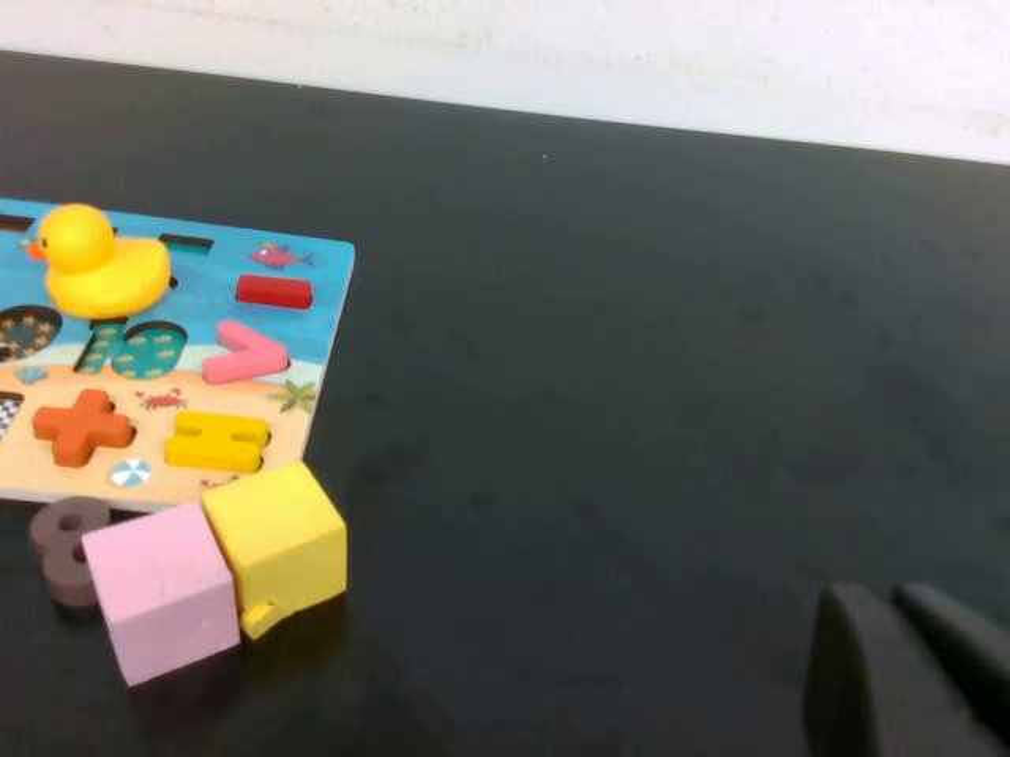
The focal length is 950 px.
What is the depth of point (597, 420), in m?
0.399
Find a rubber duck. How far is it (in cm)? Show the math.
Position in the image: (98, 261)
Edge pixels: (72, 316), (114, 235)
Apparent size = sqrt((114 - 72)^2 + (316 - 235)^2) = 91 px
Real size: about 3.7 cm
Depth = focal length * real size / apparent size = 950 * 3.7 / 91 = 38.6 cm
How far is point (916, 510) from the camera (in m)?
0.386
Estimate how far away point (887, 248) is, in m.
0.527
